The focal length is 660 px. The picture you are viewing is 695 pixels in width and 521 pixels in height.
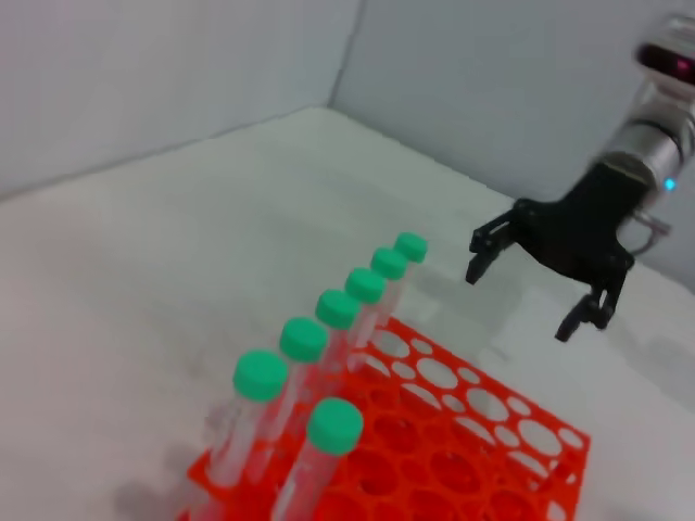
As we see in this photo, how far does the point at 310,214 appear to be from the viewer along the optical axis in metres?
0.67

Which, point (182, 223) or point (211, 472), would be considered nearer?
point (211, 472)

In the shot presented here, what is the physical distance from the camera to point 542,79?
880 millimetres

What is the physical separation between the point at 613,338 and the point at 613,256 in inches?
9.52

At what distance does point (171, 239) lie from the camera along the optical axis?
1.771 feet

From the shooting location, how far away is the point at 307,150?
811mm

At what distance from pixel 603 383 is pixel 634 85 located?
0.44 metres

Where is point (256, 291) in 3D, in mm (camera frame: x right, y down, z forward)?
(-66, 22, 522)

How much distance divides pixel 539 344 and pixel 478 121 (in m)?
0.41

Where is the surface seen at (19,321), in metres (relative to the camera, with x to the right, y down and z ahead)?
(-0.195, 0.036, 0.405)

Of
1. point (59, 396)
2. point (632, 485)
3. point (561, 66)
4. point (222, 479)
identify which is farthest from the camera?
point (561, 66)

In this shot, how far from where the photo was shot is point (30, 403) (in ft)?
1.18

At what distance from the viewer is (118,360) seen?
0.41m

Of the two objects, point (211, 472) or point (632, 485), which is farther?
point (632, 485)

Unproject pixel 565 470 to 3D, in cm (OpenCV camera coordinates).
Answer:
(13.5, 12.4, 39.9)

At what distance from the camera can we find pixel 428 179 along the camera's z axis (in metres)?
0.88

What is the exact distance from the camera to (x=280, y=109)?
855 mm

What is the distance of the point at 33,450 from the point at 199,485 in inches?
4.01

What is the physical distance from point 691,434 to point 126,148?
1.863 ft

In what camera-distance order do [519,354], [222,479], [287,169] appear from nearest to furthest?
[222,479] → [519,354] → [287,169]

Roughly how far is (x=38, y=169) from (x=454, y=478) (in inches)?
15.37

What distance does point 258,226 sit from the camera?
24.00 inches
